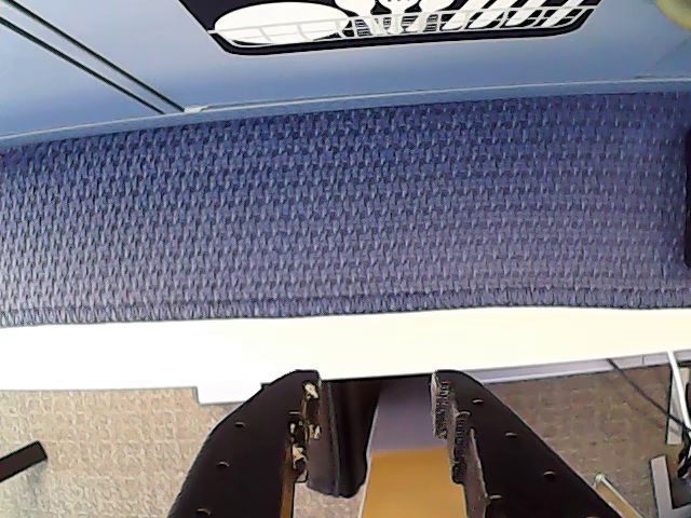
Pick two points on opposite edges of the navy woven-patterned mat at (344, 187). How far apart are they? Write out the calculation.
Real size ≈ 7.8 cm
Edge pixels: (342, 112), (348, 312)
Apparent size = √((348 - 342)² + (312 - 112)²) = 200 px
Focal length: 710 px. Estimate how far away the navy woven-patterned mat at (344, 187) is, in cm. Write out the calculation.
Depth = focal length · real size / apparent size = 710 · 7.8 / 200 = 27.7 cm
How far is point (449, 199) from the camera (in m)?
0.274
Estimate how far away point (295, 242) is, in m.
0.278
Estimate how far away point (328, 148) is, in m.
0.276
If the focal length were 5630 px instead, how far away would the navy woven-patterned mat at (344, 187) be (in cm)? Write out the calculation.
Depth = focal length · real size / apparent size = 5630 · 7.8 / 200 = 219.6 cm
